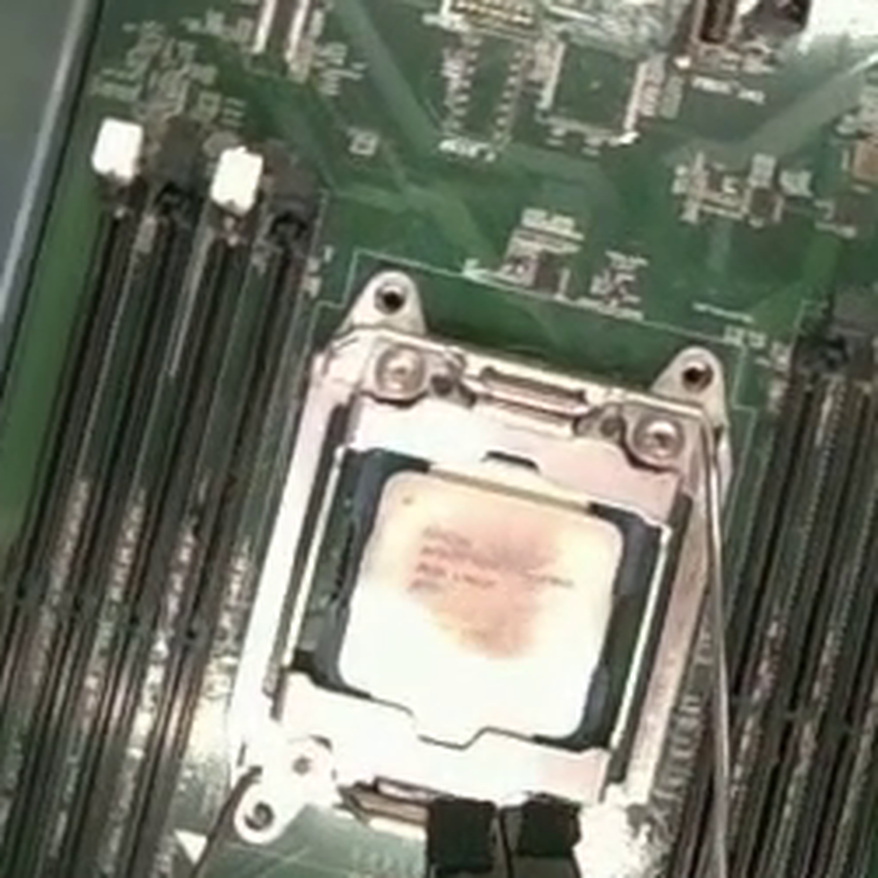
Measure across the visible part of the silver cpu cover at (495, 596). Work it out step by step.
Real span ≈ 7.6 cm
Opposite edges: (271, 543), (693, 643)
Apparent span = √((693 − 271)² + (643 − 543)²) = 434 px
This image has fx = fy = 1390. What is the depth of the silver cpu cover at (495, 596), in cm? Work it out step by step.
Depth = focal length × real span / apparent span = 1390 × 7.6 / 434 = 24.3 cm
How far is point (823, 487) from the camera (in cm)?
24.3
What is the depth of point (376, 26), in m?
0.248
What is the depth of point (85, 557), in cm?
24.2
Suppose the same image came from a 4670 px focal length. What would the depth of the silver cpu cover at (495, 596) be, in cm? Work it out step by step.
Depth = focal length × real span / apparent span = 4670 × 7.6 / 434 = 81.8 cm
